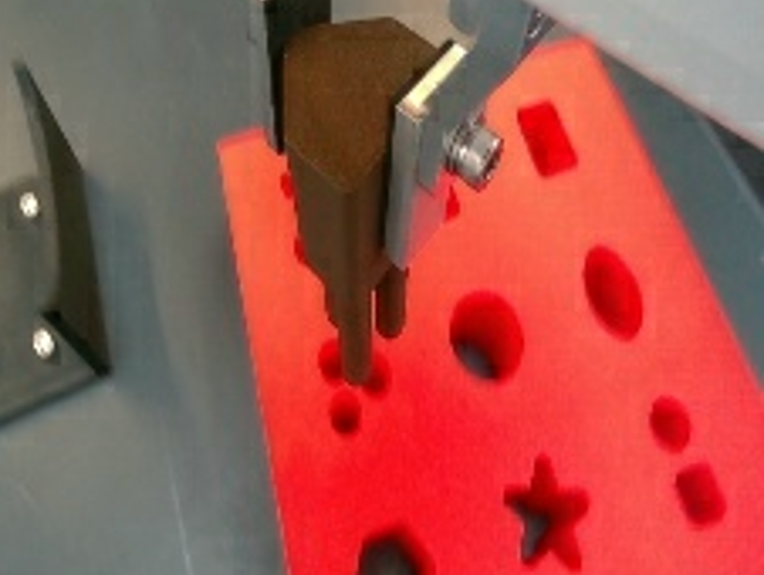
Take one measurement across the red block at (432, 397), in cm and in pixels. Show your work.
Physical size ~ 22.5 cm
Opposite edges: (269, 445), (721, 315)
Apparent size = sqrt((721 - 269)**2 + (445 - 315)**2) = 470 px
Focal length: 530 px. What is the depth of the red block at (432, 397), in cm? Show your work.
Distance = focal length * physical size / apparent size = 530 * 22.5 / 470 = 25.4 cm
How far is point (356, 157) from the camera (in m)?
0.115
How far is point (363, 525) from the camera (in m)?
0.227
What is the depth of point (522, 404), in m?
0.244
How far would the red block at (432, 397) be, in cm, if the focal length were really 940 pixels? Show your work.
Distance = focal length * physical size / apparent size = 940 * 22.5 / 470 = 45.0 cm
